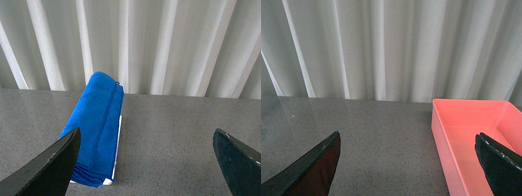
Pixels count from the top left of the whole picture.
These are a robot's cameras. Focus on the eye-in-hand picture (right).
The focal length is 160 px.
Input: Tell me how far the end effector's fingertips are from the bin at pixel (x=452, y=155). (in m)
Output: approx. 0.249 m
